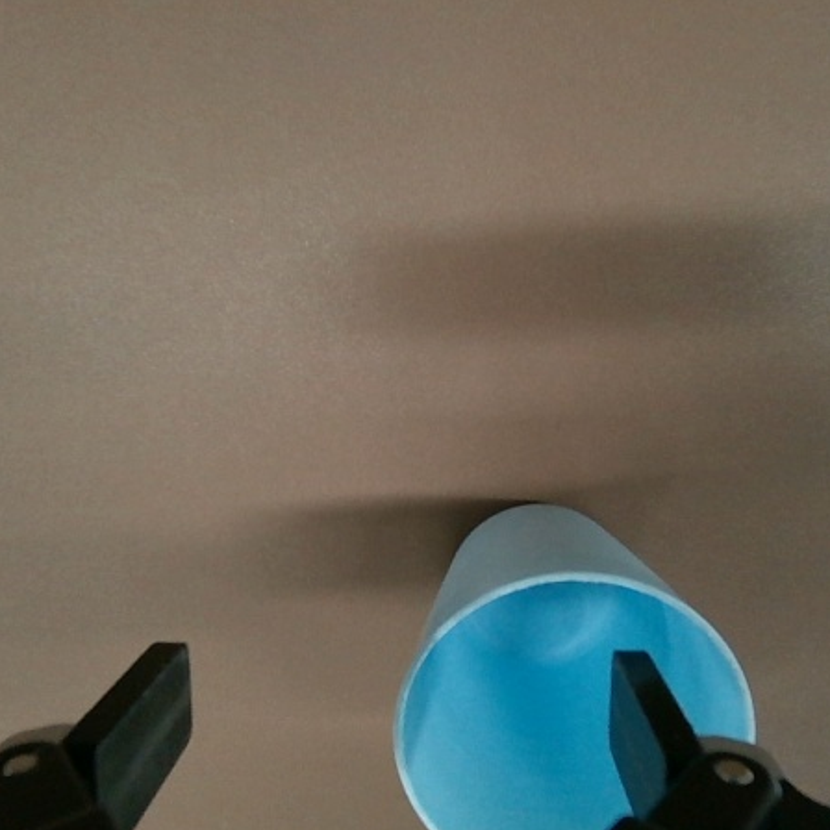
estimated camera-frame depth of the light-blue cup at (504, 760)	8 in.
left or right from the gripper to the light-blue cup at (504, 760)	Right.
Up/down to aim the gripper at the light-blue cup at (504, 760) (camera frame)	Down.
